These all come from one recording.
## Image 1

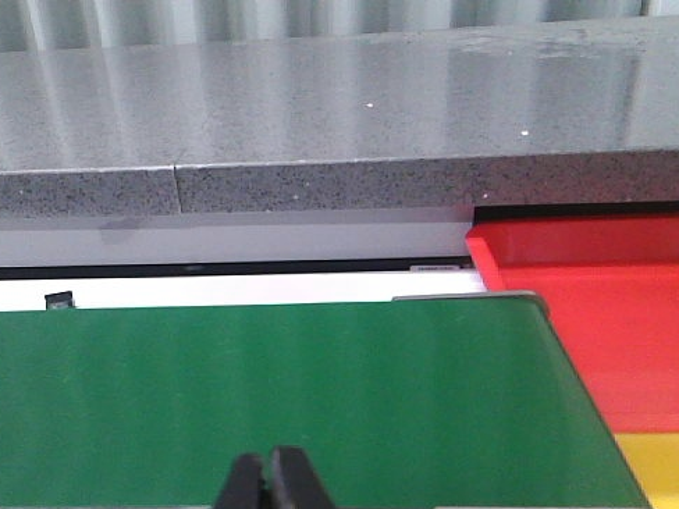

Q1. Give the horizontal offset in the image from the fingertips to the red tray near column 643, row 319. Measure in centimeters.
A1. right by 24.5

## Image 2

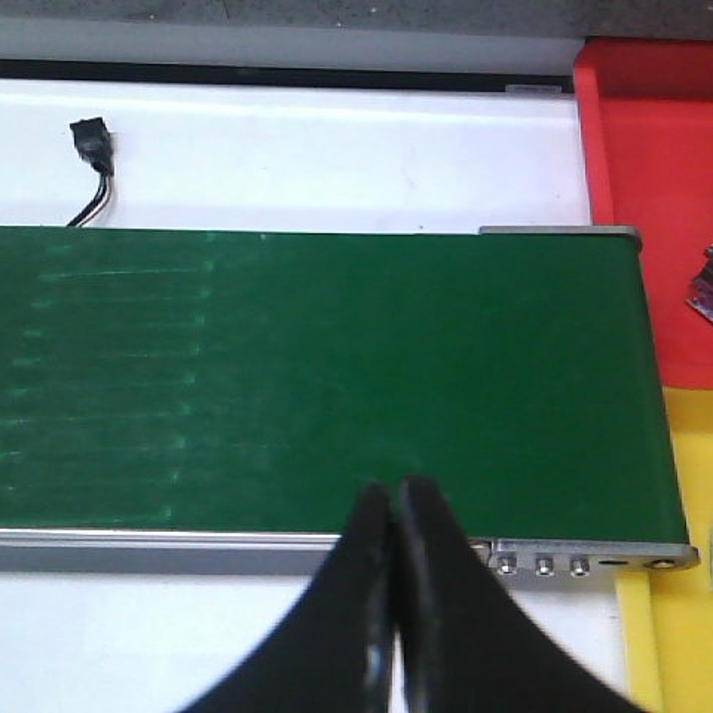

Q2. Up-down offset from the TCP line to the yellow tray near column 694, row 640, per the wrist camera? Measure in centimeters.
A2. down by 17.0

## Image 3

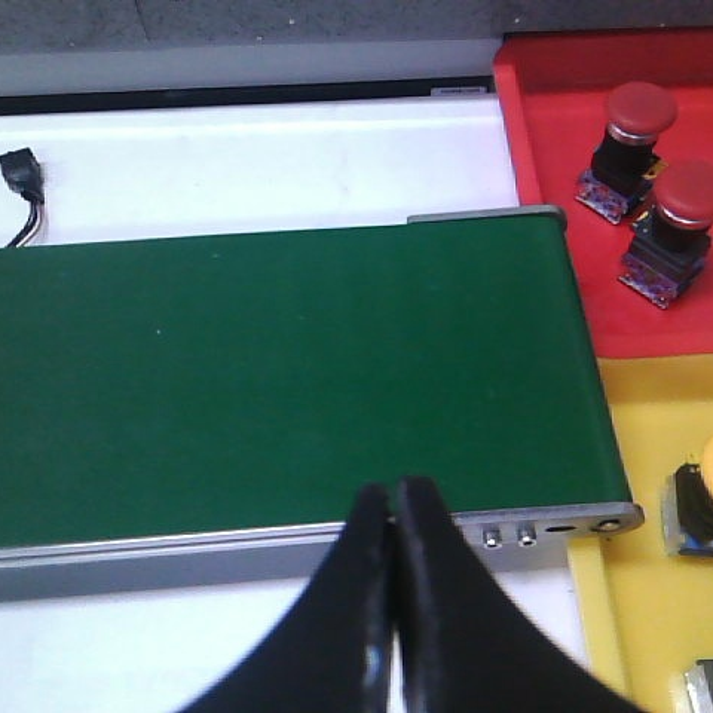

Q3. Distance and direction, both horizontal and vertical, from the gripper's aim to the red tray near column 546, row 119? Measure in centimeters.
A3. right by 9.9, then up by 3.6

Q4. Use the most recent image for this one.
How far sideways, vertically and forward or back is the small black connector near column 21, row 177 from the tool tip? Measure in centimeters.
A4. left by 23.6, then up by 0.4, then forward by 36.7

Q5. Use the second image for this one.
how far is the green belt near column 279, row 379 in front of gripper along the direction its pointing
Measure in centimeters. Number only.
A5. 19.5

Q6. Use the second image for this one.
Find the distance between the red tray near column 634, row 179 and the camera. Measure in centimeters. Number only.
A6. 46.3

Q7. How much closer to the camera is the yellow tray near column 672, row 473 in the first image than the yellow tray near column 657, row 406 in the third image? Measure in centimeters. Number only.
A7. 5.5

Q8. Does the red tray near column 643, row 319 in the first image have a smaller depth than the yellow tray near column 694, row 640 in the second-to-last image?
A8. no

